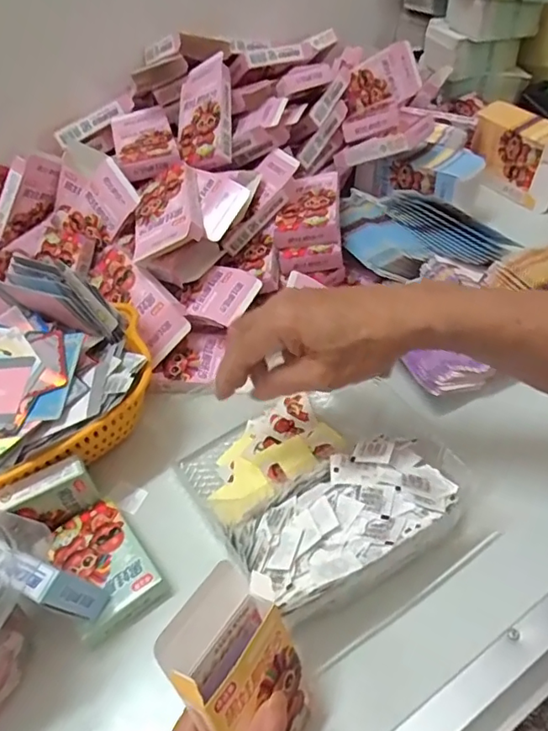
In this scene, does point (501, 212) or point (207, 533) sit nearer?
point (207, 533)

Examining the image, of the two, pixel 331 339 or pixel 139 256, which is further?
pixel 139 256

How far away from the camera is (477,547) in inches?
16.69

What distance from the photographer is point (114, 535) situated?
0.422 metres

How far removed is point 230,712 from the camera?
0.908ft

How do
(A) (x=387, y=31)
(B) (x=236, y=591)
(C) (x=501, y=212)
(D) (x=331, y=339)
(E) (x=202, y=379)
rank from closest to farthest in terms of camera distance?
(B) (x=236, y=591) < (D) (x=331, y=339) < (E) (x=202, y=379) < (C) (x=501, y=212) < (A) (x=387, y=31)

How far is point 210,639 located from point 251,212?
0.437 m

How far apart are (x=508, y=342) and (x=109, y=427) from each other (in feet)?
1.013

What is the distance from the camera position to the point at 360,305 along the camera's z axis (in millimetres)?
350

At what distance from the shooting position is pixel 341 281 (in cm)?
61.5

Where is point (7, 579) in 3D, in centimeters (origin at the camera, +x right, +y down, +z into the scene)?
(-16.4, 13.2, 33.3)

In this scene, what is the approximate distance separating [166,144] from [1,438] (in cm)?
36.5

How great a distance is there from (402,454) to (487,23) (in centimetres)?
69.9

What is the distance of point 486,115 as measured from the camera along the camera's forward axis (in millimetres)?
755

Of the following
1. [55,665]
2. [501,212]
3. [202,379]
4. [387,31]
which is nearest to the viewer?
[55,665]

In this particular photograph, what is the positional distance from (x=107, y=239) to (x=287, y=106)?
27.1 centimetres

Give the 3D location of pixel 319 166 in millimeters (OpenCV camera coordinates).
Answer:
(59, -256, 698)

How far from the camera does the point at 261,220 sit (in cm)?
58.8

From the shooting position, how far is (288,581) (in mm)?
358

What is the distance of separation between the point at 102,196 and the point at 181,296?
14.8 centimetres

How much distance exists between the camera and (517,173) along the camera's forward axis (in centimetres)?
74.3

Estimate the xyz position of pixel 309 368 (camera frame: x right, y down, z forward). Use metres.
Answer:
(0.024, 0.002, 0.359)
